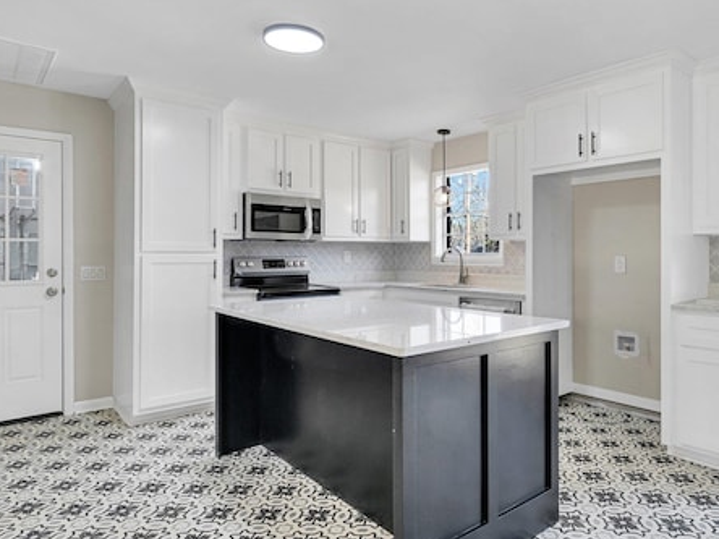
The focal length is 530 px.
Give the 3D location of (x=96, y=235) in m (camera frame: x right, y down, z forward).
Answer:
(-1.98, -0.27, 4.34)

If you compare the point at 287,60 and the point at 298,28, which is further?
the point at 287,60

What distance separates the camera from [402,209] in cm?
567

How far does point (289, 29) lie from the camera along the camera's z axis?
2815 mm

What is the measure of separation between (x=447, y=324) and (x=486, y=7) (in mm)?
1546

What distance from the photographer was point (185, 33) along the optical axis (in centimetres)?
296

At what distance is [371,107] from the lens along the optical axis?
435 cm

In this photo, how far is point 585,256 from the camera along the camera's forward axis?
4282 millimetres

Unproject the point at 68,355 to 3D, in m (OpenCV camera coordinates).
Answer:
(-2.12, 0.63, 4.27)

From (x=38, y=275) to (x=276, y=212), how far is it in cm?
183

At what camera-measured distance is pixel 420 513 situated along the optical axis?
6.22 ft

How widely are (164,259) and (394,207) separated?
2.54 m

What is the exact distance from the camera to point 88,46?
10.6 ft

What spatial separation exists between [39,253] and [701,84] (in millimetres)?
4675

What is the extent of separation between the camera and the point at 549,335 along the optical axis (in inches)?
90.4

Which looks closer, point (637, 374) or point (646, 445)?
point (646, 445)

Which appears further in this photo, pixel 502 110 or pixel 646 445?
pixel 502 110

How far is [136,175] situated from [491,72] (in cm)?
254

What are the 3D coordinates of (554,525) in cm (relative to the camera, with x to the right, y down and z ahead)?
(87, 113, 233)

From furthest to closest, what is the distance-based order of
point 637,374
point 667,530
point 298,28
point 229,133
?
point 229,133, point 637,374, point 298,28, point 667,530

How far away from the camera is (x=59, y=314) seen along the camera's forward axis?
4.23m

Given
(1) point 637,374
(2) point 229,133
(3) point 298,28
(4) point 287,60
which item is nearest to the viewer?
(3) point 298,28

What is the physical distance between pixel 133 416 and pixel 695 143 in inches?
164
